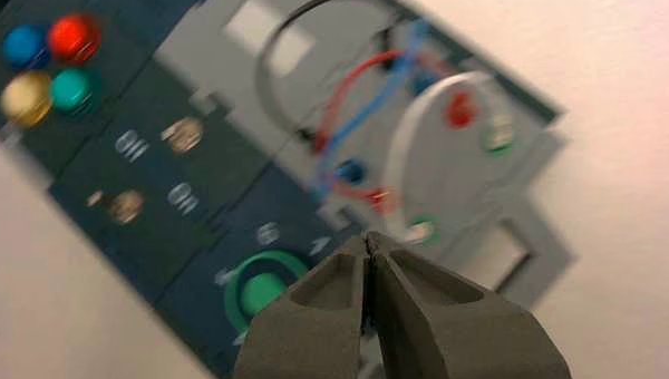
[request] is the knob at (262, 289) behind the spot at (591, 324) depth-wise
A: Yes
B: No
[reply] B
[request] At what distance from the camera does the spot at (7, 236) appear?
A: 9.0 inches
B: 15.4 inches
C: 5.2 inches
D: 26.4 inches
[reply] B
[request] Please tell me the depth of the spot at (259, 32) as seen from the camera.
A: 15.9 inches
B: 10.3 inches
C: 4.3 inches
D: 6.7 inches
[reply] B
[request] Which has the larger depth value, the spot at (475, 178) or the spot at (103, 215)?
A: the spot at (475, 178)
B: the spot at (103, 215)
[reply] B
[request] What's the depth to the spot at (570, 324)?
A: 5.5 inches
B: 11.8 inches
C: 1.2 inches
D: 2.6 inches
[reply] B
